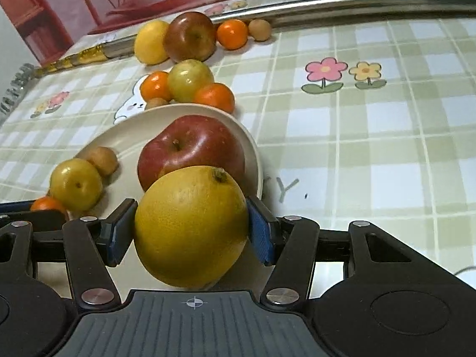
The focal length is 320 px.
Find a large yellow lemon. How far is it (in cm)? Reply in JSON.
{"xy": [191, 226], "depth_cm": 10.8}
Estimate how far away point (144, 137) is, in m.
0.298
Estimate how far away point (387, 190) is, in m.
0.169
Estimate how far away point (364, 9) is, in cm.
29.8
